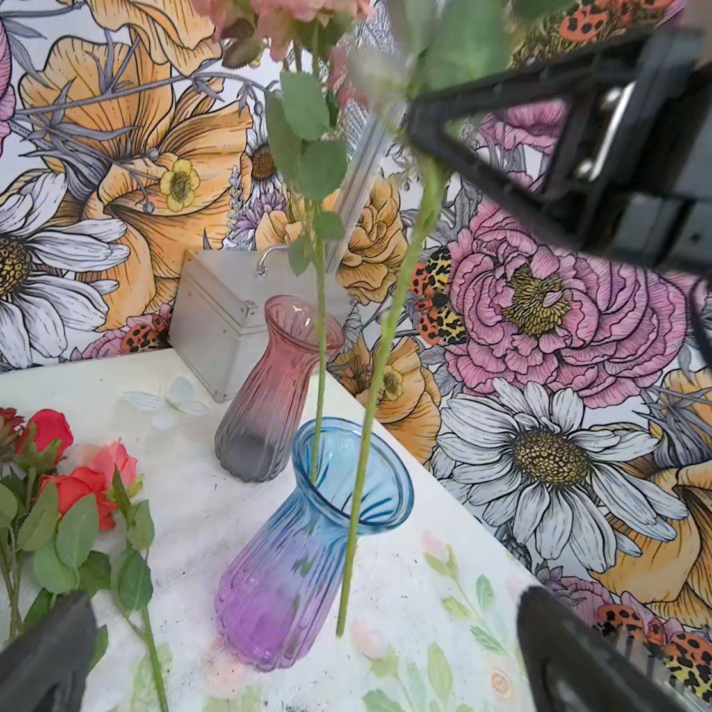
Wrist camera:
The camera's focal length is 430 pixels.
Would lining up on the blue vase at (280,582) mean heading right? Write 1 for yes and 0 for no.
0
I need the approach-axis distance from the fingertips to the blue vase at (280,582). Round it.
approximately 18 cm
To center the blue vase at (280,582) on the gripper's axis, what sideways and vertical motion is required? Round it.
left: 3 cm, then down: 22 cm
